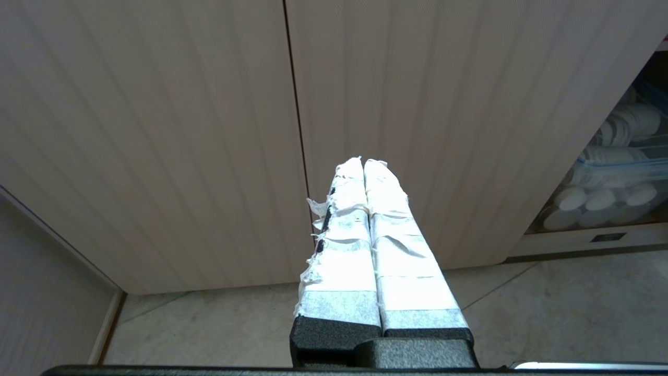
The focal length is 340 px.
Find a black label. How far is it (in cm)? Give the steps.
Position in the image: (606, 236)
Edge pixels: (593, 239), (623, 235)
Span in the image = sqrt((623 - 593)^2 + (239 - 235)^2) = 30 px
True span ≈ 7.3 cm
Distance = focal length * true span / span in the image = 340 * 7.3 / 30 = 82.7 cm
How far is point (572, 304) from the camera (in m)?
0.786
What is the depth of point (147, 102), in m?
0.391
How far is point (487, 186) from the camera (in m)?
0.561
